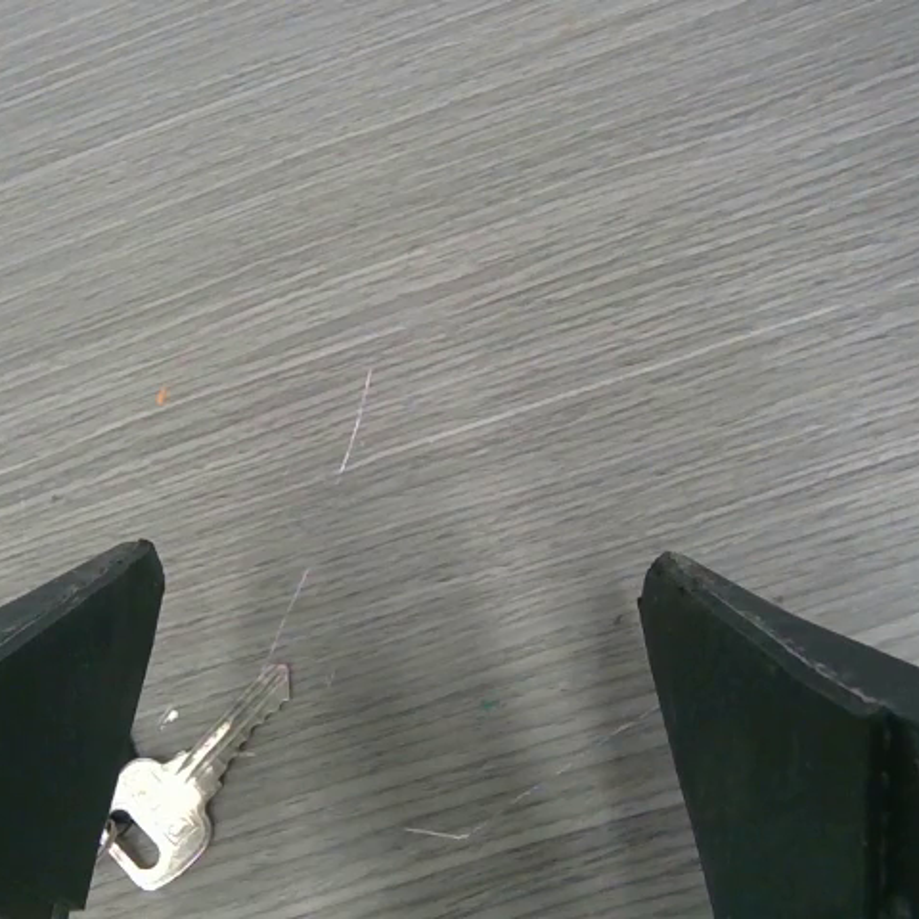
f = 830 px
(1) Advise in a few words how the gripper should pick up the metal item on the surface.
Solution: Pinch it across its wide head.
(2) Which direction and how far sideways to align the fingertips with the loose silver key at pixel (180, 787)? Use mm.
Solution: 48 millimetres left
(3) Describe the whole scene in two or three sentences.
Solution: A metal key with a ring through its head lies on a grey surface with a streaky, wood-grain look. Two dark gripper fingers reach in from the lower left and lower right, and the left one is close to the key. The surface has a few pale scratches and a small orange mark.
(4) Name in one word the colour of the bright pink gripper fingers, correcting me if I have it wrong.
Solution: Black
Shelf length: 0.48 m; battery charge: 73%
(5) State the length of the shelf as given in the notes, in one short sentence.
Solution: The shelf is 0.48 m long.
